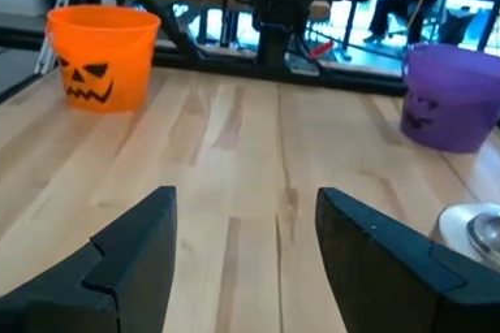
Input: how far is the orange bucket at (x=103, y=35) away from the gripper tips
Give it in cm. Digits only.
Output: 44.9
